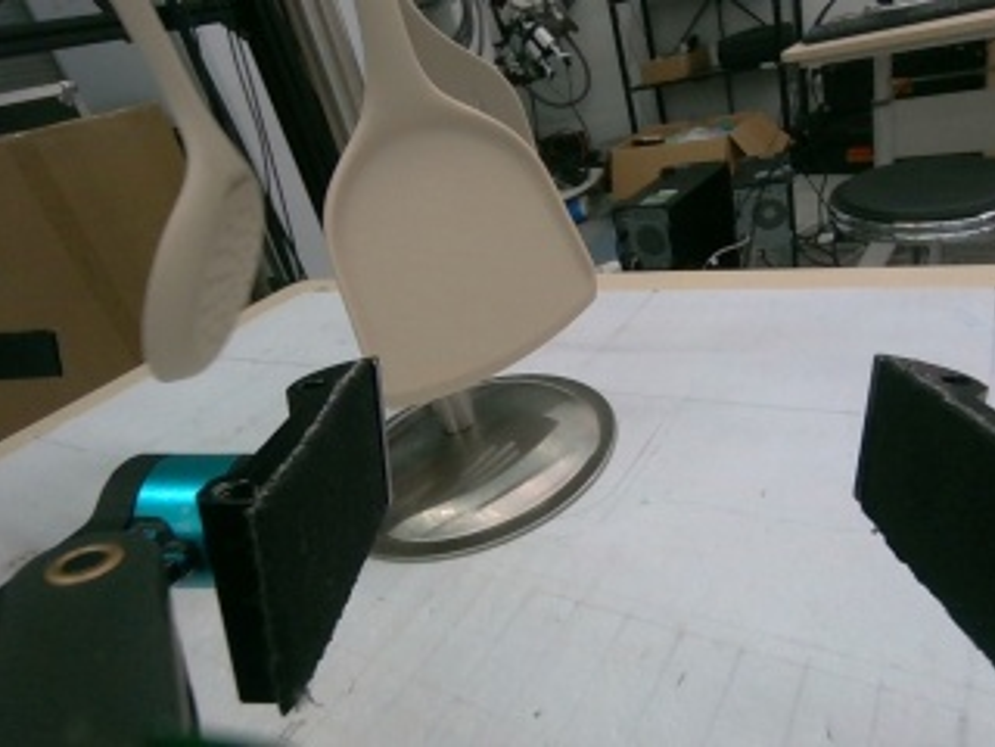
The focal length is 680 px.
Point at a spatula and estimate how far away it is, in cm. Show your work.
Location: (458, 256)
Endpoints: (326, 237), (521, 139)
Span in pixels = √((521 - 326)² + (237 - 139)²) = 218 px
Actual span ≈ 7.9 cm
Distance from the camera = focal length · actual span / span in pixels = 680 · 7.9 / 218 = 24.6 cm
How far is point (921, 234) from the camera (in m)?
1.058
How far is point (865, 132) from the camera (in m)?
2.720
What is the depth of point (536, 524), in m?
0.279
